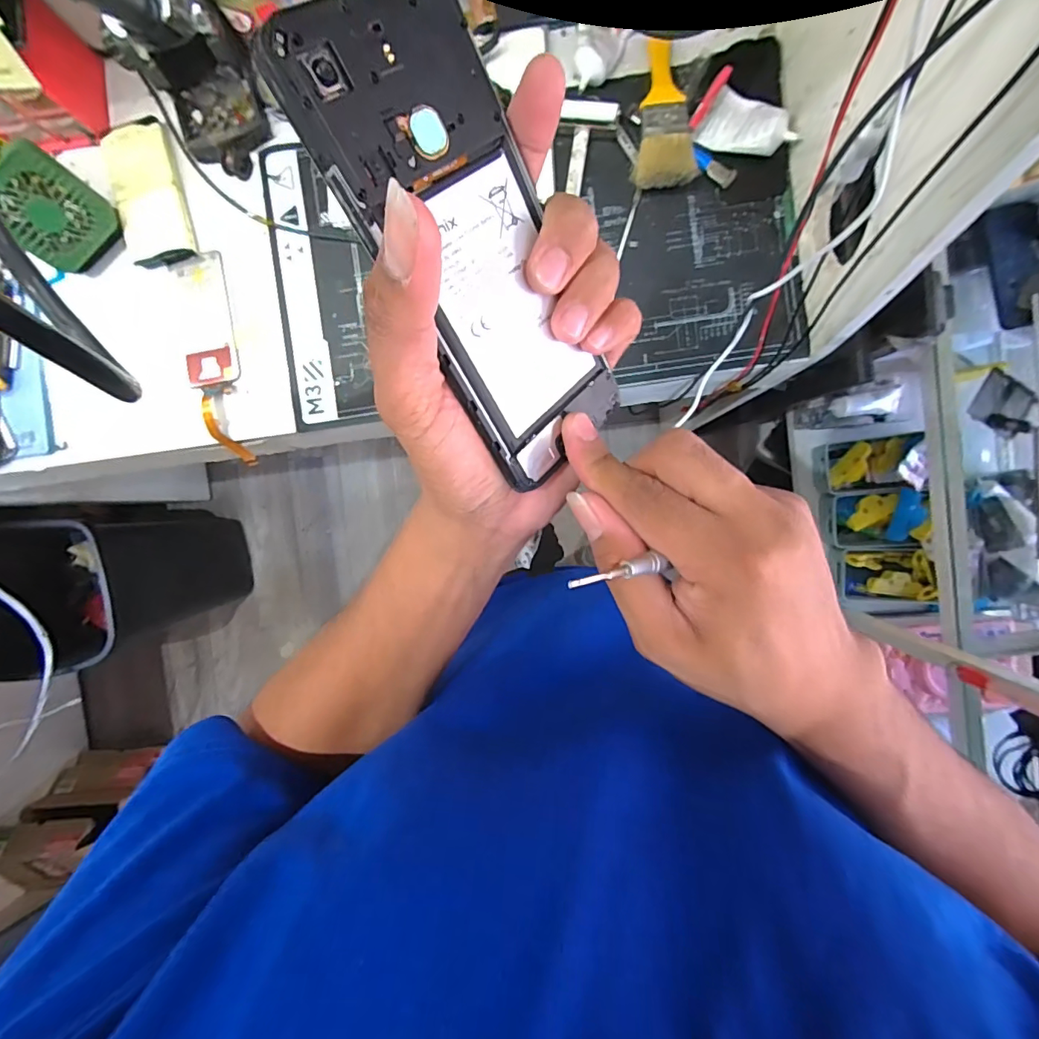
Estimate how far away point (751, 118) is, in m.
0.49
